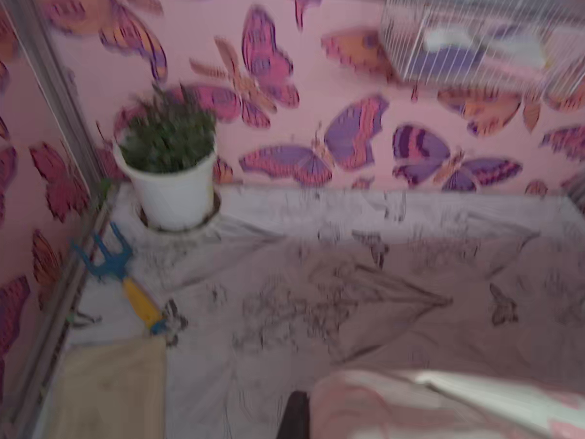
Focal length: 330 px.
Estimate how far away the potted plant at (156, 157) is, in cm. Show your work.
True size: about 15.7 cm
Opposite edges: (114, 155), (214, 160)
Size in the image = sqrt((214 - 114)^2 + (160 - 155)^2) = 100 px
Distance from the camera = focal length * true size / size in the image = 330 * 15.7 / 100 = 51.8 cm
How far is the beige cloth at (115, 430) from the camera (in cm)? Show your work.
True size: about 13.5 cm
Opposite edges: (49, 427), (162, 433)
Size in the image = sqrt((162 - 49)^2 + (433 - 427)^2) = 113 px
Distance from the camera = focal length * true size / size in the image = 330 * 13.5 / 113 = 39.4 cm
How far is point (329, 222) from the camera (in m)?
0.693
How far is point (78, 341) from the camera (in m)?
0.479
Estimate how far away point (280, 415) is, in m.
0.456
